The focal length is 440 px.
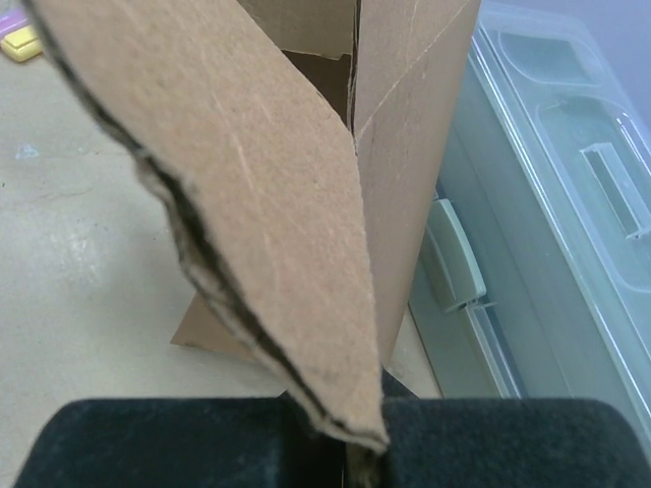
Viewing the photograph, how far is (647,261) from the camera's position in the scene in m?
0.312

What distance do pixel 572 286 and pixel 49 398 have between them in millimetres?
393

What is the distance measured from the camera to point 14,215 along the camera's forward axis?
1.263ft

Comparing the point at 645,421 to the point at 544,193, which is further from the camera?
the point at 544,193

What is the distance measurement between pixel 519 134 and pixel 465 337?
173mm

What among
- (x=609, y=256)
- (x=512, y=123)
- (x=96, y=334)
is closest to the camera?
(x=609, y=256)

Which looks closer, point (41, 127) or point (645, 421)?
point (645, 421)

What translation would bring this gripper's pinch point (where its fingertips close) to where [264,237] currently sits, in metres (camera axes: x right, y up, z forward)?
(-0.016, 0.029, -0.083)

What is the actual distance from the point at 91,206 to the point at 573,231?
0.402 m

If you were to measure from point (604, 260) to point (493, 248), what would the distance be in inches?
3.36

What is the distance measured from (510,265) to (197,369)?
0.906 feet

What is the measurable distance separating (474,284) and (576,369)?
0.096 m

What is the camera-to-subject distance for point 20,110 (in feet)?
1.391

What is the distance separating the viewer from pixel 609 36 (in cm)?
47.9

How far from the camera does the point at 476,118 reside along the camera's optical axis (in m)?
0.362

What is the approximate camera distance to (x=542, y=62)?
0.378m

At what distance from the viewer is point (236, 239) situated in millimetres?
60

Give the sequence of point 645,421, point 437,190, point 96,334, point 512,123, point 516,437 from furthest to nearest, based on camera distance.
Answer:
point 437,190 → point 96,334 → point 512,123 → point 645,421 → point 516,437

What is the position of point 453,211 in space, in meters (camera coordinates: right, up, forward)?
(0.109, 0.027, 0.371)

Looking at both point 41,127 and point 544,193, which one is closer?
point 544,193

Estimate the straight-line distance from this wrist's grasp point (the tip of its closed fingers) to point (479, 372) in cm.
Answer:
26.5

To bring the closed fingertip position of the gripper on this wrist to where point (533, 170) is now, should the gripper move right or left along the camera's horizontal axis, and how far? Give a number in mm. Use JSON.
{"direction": "right", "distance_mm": 148}

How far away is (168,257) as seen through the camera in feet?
1.353

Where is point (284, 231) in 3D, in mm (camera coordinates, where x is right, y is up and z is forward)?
(-6, 2, 68)

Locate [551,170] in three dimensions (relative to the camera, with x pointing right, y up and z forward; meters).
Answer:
(0.171, 0.056, 0.323)

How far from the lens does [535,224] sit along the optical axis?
1.060 feet

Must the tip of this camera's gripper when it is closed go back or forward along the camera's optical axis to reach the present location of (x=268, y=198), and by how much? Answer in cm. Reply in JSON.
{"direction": "back", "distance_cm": 8.0}
